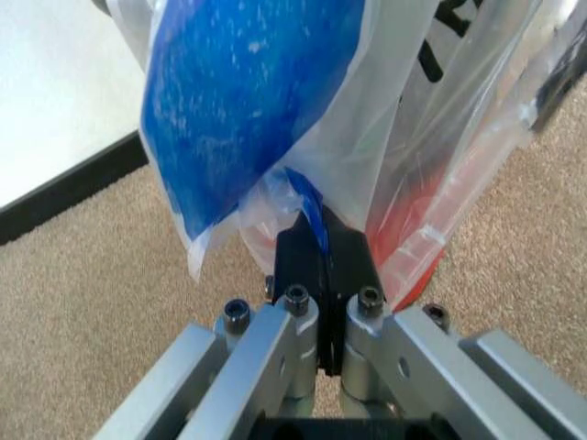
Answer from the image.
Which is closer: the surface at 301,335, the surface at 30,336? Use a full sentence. Weighing the surface at 301,335 against the surface at 30,336 for camera distance, the nearer is the surface at 301,335.
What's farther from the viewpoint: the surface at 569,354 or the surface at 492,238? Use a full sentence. Measured from the camera, the farther of the surface at 569,354 and the surface at 492,238 is the surface at 492,238.
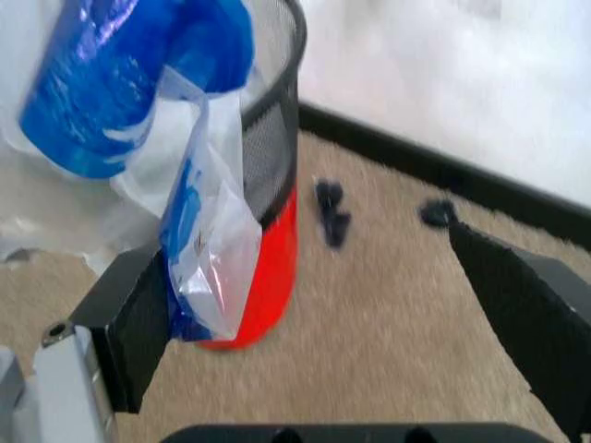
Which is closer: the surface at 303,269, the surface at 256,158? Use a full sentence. Weighing the surface at 303,269 against the surface at 256,158 for camera distance, the nearer is the surface at 256,158.
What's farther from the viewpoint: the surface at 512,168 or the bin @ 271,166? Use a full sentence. Measured from the camera, the farther of the surface at 512,168 and the bin @ 271,166 is the surface at 512,168.
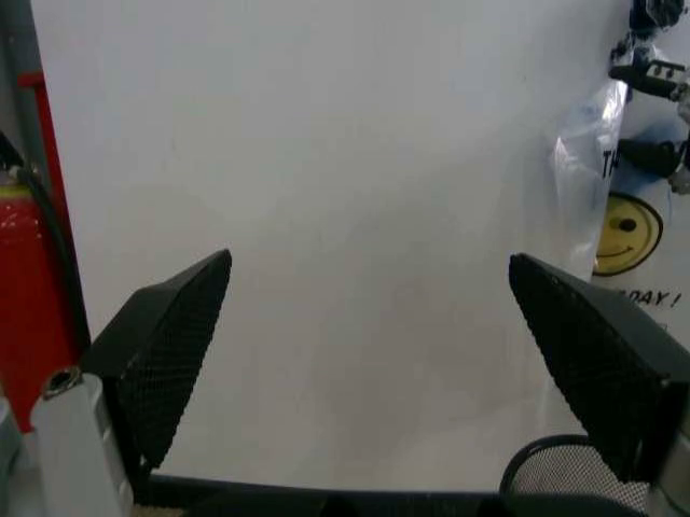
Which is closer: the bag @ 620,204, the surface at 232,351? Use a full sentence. Weighing the bag @ 620,204 against the surface at 232,351 for camera distance, the nearer is the bag @ 620,204.
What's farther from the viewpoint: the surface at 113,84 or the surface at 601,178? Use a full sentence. Measured from the camera, the farther of the surface at 113,84 and the surface at 601,178 is the surface at 113,84.
